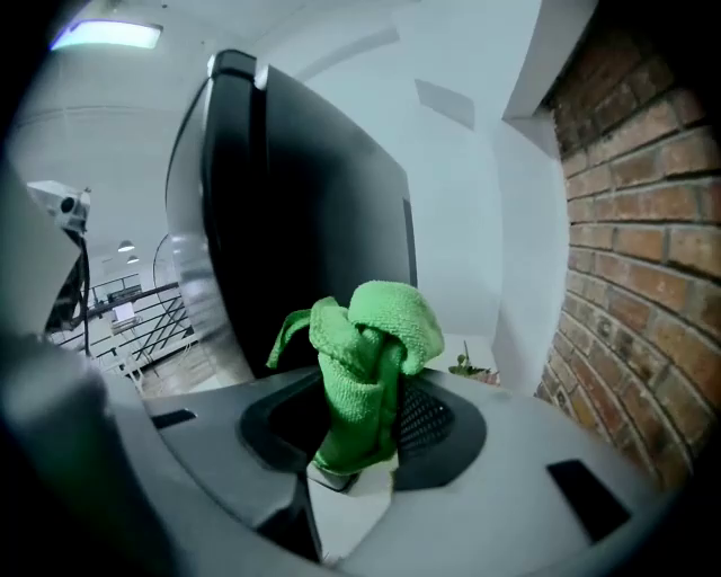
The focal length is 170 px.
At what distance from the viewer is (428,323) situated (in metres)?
0.077

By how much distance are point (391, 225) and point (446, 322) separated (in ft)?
1.765

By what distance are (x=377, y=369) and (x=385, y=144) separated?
769mm

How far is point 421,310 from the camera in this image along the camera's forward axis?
78 millimetres

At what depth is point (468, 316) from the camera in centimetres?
59.5

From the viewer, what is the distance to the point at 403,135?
52.4cm

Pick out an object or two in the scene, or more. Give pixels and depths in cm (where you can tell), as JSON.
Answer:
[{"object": "green cloth", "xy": [373, 351], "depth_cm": 7.3}, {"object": "brick wall", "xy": [638, 271]}, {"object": "mini fridge", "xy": [305, 227]}, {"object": "bench", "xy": [480, 345], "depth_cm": 45.9}]

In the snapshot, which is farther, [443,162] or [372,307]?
[443,162]

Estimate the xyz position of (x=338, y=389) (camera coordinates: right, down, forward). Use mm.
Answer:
(-11, 47, 69)

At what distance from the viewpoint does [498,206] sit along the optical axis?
0.459m

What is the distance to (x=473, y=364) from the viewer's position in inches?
15.24

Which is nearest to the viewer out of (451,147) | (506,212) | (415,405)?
(415,405)

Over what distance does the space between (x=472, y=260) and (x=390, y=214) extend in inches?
17.82

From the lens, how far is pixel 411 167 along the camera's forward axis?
0.550 metres

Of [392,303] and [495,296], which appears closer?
[392,303]

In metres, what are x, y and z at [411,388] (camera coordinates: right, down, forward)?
(0.022, 0.047, 0.068)

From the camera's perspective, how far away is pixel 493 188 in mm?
446

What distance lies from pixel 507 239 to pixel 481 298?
0.797ft
